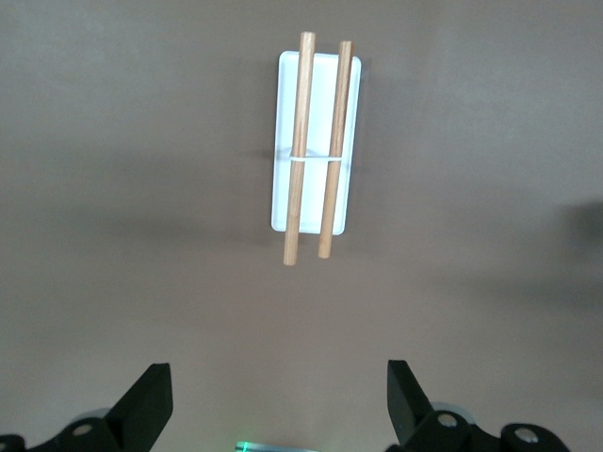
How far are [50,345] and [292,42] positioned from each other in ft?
1.958

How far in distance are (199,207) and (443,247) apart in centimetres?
36.4

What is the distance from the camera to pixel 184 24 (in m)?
0.460

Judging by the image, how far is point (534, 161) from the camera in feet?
1.673

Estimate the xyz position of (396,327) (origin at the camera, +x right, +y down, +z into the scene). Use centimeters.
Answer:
(14.7, 15.5, 58.3)

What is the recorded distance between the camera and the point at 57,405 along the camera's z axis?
2.038ft

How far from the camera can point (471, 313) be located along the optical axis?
57.6cm

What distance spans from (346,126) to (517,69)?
0.776 ft

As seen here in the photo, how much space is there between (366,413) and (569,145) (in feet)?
1.723

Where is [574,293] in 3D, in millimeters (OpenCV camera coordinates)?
(423, 99, 567)

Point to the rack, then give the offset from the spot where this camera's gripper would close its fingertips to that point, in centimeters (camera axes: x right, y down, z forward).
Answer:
(315, 147), offset (2.5, -17.5, 33.5)

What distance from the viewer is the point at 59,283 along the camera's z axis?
558 mm

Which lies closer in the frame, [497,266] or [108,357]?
[497,266]

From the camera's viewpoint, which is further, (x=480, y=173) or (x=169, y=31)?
(x=480, y=173)

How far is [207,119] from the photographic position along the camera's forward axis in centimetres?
49.3

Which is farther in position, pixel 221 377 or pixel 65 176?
pixel 221 377

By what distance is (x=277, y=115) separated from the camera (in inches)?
19.24

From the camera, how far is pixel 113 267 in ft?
1.809
